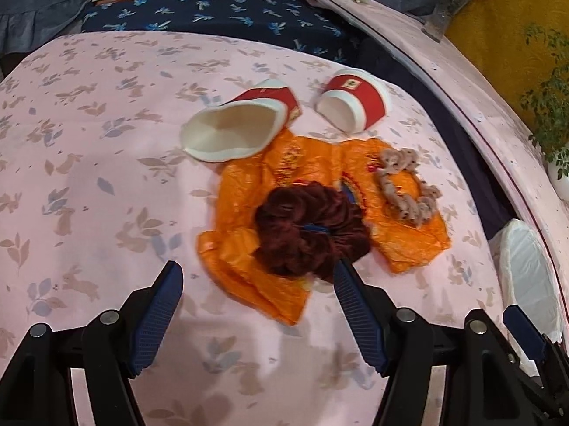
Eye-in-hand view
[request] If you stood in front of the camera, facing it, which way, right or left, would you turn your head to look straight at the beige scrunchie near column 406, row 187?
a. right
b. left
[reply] b.
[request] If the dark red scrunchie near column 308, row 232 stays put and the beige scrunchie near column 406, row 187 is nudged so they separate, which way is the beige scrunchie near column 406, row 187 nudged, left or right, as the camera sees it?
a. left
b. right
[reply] b.
